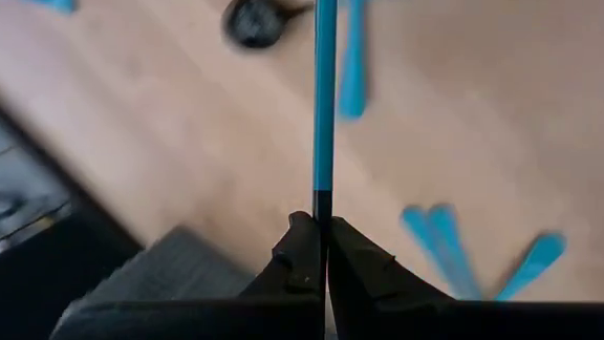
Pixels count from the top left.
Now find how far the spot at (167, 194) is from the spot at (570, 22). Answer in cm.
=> about 36.7 centimeters
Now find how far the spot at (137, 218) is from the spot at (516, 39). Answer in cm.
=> about 41.5 centimeters
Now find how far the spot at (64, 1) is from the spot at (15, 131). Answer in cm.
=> about 19.9 centimeters
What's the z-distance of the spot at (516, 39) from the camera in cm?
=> about 19.7 centimeters
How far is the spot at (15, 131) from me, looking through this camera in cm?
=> about 41.4 centimeters
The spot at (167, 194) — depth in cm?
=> about 37.4 centimeters
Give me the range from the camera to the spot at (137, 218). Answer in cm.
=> about 41.4 centimeters
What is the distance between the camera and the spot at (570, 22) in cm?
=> about 18.5 centimeters
